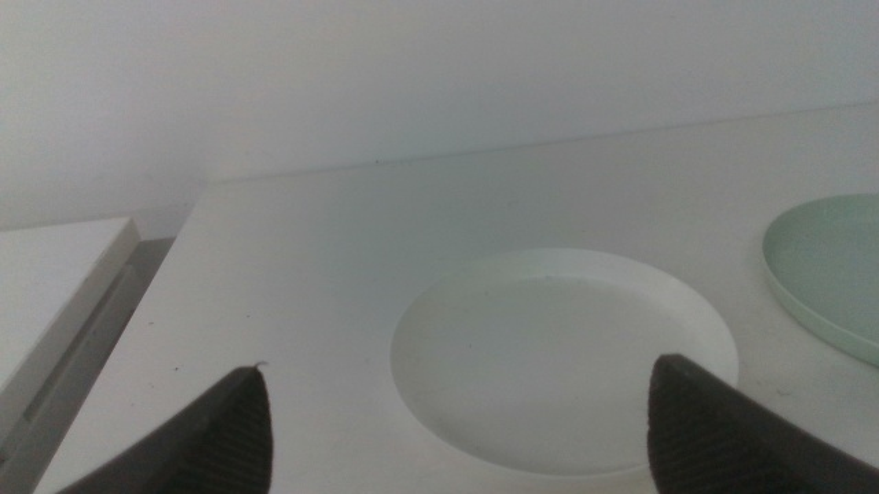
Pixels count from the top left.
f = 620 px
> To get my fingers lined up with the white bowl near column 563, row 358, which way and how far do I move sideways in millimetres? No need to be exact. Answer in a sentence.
Lining my fingers up with the white bowl near column 563, row 358 takes a sideways move of 65 mm to the right.
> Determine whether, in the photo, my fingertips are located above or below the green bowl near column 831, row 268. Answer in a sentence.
The fingertips appear below the green bowl near column 831, row 268 in the photo.
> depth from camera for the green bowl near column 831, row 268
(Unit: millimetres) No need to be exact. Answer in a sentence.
Looking through the camera, the green bowl near column 831, row 268 is about 394 mm away.
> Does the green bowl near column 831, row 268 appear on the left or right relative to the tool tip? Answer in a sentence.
With the gripper as reference, the green bowl near column 831, row 268 sits to the right.
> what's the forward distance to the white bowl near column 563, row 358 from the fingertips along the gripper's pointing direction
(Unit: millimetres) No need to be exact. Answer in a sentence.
Depth-wise, along the approach, the white bowl near column 563, row 358 lies in front of the fingers by 199 mm.
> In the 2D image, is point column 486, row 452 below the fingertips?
Yes.
